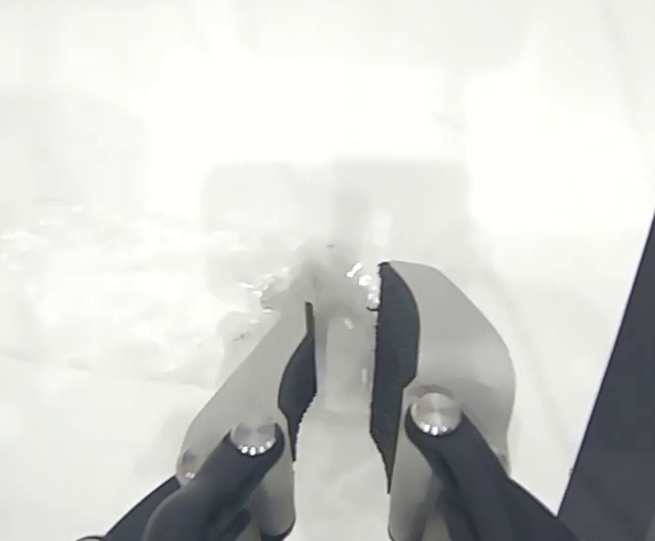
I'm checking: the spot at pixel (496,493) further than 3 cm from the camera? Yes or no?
Yes
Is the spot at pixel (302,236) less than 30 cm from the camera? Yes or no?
Yes
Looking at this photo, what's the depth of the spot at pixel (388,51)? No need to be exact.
About 12 cm from the camera.
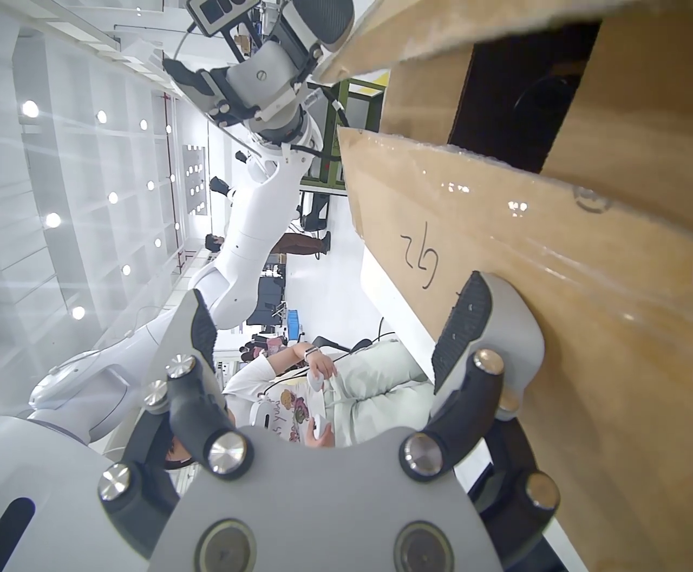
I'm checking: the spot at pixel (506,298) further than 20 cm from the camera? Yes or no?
No
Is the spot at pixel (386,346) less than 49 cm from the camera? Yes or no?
No
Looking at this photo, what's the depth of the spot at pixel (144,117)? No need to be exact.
About 534 cm from the camera.
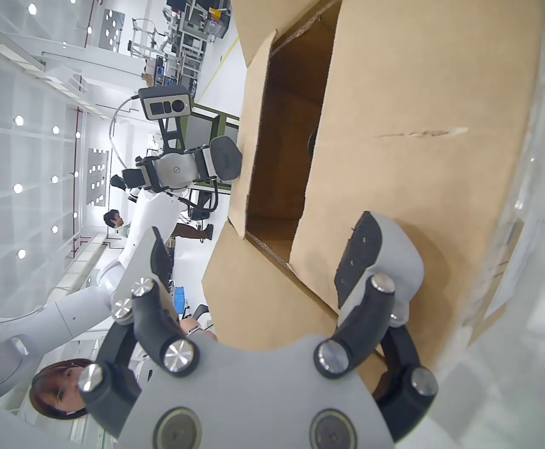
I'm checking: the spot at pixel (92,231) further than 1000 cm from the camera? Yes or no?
No
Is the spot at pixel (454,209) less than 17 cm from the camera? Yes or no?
Yes
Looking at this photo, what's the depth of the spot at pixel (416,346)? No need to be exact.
About 9 cm from the camera.
